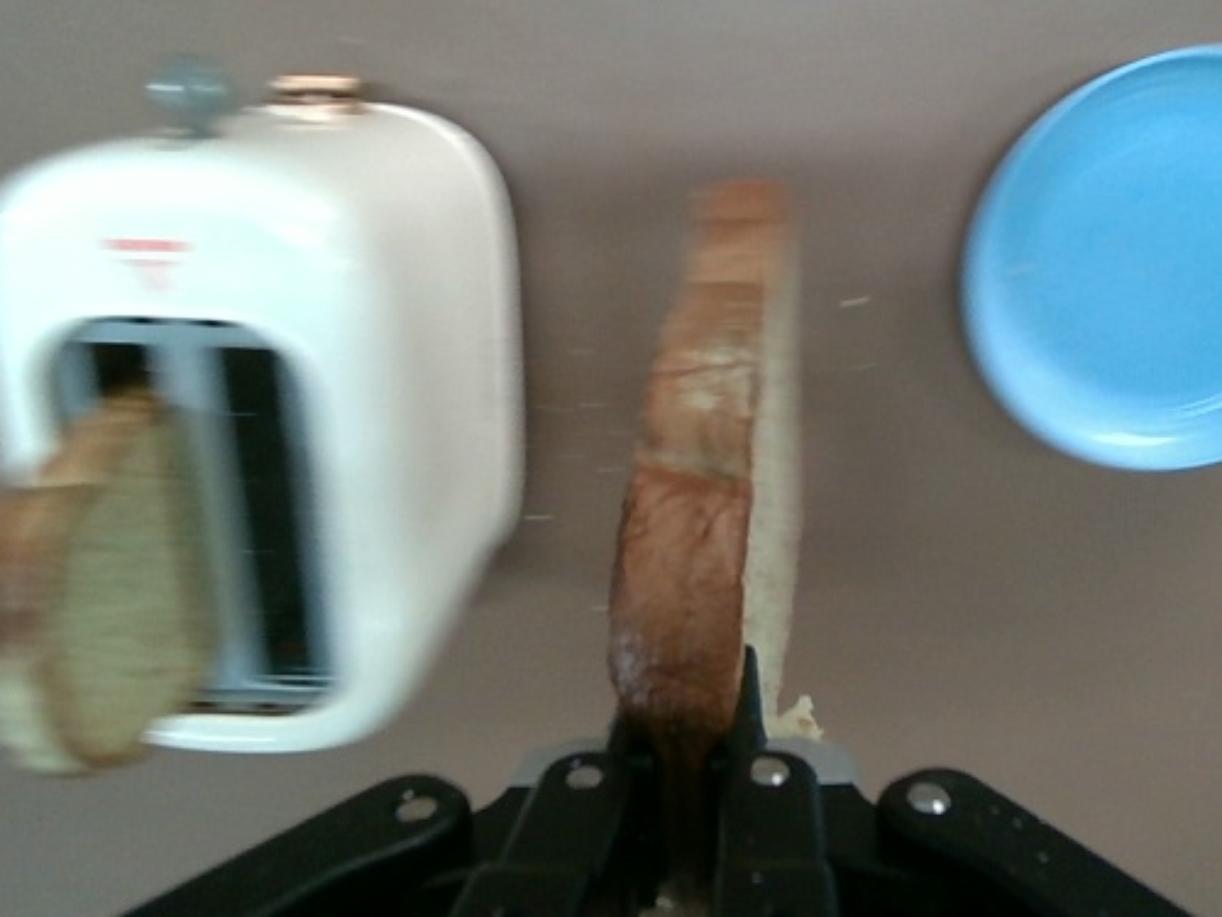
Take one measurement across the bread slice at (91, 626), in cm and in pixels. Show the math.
Physical span ≈ 10.1 cm
Opposite edges: (66, 436), (109, 763)
Span in pixels = √((109 - 66)² + (763 - 436)²) = 330 px
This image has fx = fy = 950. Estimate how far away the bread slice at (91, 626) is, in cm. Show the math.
Depth = focal length · physical span / span in pixels = 950 · 10.1 / 330 = 29.1 cm
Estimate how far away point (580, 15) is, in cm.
41.8
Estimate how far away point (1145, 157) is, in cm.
43.3
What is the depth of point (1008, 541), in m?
0.50
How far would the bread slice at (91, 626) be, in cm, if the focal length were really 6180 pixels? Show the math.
Depth = focal length · physical span / span in pixels = 6180 · 10.1 / 330 = 189.1 cm
